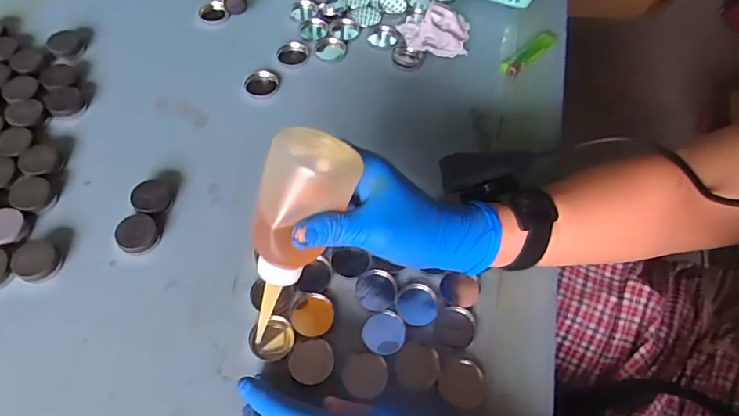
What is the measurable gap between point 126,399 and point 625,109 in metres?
2.304

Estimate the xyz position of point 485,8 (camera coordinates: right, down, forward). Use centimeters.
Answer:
(14.3, -24.6, 61.0)

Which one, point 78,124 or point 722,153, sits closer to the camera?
point 722,153

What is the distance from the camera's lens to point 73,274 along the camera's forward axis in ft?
1.306

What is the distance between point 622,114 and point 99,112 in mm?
2215

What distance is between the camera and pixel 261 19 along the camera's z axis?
572 mm

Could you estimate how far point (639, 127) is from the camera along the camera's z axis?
2.204 metres

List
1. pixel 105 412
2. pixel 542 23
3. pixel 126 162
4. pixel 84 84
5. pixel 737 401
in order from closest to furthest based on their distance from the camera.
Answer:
pixel 105 412
pixel 737 401
pixel 126 162
pixel 84 84
pixel 542 23

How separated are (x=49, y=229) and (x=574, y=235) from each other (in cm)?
42.8

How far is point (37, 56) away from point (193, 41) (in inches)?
6.13

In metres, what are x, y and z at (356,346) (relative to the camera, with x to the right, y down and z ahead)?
(-0.010, 0.105, 0.378)

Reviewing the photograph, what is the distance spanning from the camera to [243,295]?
1.297 feet

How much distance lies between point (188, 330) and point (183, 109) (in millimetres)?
232

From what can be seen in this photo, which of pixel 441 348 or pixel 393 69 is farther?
pixel 393 69

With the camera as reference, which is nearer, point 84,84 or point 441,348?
point 441,348

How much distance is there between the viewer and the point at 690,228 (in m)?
0.392

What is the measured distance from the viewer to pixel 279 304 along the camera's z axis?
0.388 meters

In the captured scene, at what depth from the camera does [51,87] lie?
49.0 centimetres

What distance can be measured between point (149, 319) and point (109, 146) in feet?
0.591

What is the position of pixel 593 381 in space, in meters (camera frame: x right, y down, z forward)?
(0.203, 0.157, 0.450)

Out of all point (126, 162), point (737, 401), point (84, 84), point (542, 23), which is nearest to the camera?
point (737, 401)

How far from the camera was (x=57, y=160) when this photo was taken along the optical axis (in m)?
0.449

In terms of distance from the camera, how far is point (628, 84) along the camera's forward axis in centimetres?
211.9
